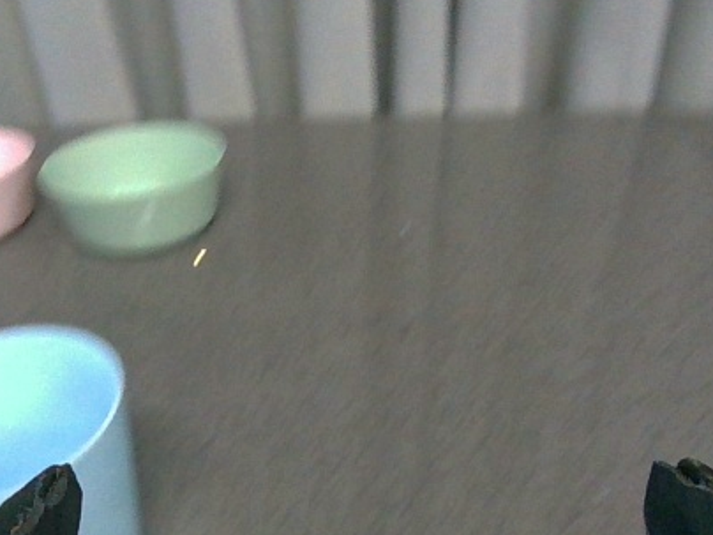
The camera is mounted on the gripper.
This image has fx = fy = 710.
how far in front of the tool tip is the green bowl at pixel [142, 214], along the approach
Reply in plain English. Measured along the approach axis, the fingertips are short of the green bowl by 33.4 cm.
Do we move right or left to line up with the green bowl? Reply in plain English. The lateral correction needed for the green bowl is to the left.
